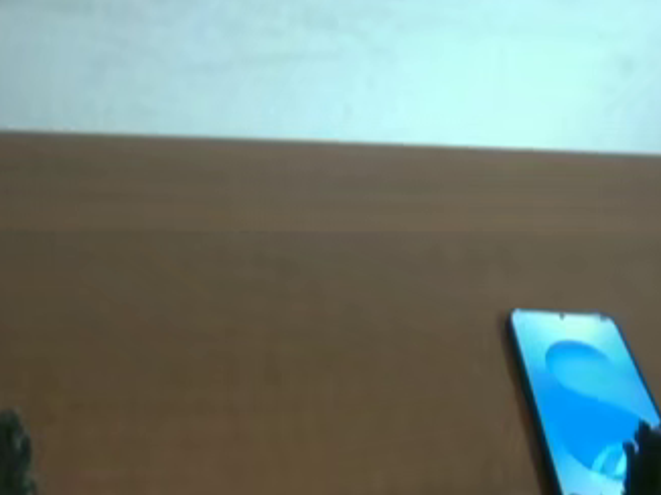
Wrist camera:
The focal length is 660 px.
> Which way is the phone seen at (589, 394) from the fingertips, left or right, and how far? A rough figure will do. Answer in a sentence.
The left/right displacement of the phone seen at (589, 394) relative to the tool tip is 15 cm to the right.
> Would the phone seen at (589, 394) remain out ahead of the end effector after it moves 48 cm forward? True or false?
false
